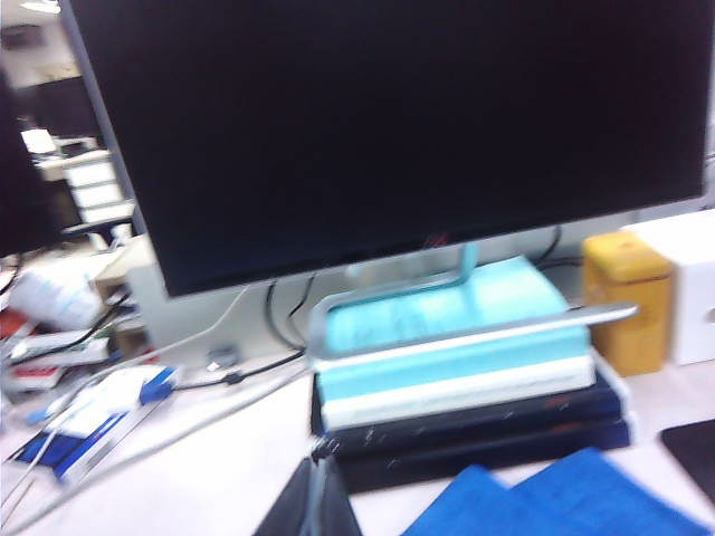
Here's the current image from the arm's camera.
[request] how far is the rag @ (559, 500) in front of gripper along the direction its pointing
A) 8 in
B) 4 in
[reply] A)
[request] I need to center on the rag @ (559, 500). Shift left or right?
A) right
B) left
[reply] A)
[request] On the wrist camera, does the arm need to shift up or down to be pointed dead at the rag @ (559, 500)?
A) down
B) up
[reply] A)
